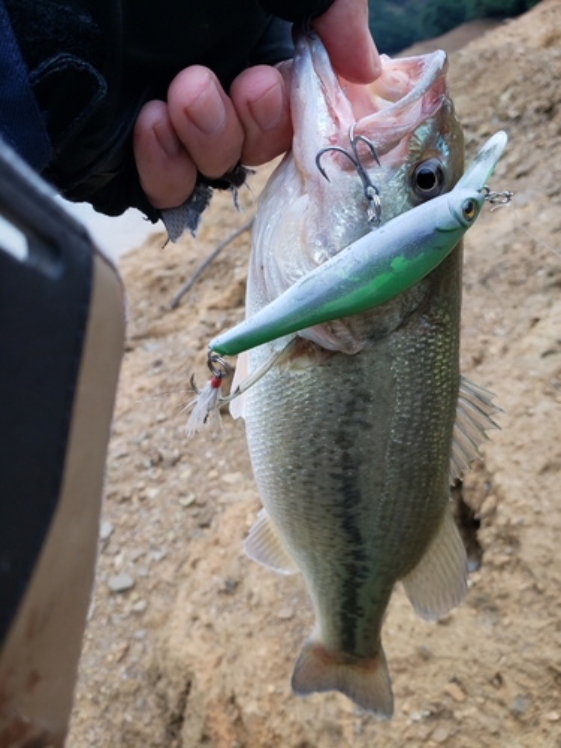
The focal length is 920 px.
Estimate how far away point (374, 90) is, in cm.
32.4
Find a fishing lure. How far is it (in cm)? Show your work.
Position in the image: (358, 276)
Opposite edges: (187, 425), (504, 147)
Size in the image = √((504 - 187)² + (425 - 147)²) = 422 px
Actual size ≈ 12.3 cm
Depth = focal length × actual size / size in the image = 920 × 12.3 / 422 = 26.8 cm
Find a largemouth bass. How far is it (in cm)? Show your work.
Position in the image: (358, 376)
Opposite edges: (364, 705), (388, 59)
Size in the image = √((388 - 364)² + (705 - 59)²) = 646 px
Actual size ≈ 23.9 cm
Depth = focal length × actual size / size in the image = 920 × 23.9 / 646 = 34.0 cm
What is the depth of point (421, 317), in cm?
32.8
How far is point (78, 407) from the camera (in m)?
0.198
